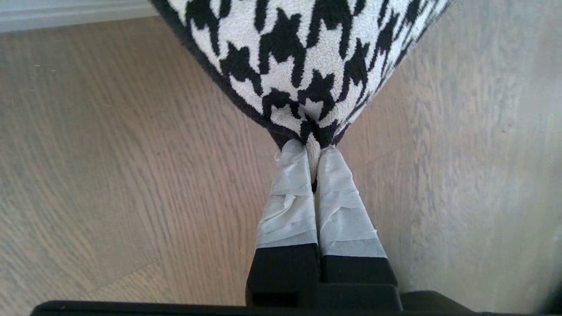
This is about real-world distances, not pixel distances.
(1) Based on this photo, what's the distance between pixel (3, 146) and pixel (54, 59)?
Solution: 2.9 inches.
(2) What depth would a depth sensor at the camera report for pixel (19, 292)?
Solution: 9.1 inches.
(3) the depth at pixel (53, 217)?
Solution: 9.1 inches.
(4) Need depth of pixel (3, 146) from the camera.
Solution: 8.0 inches.
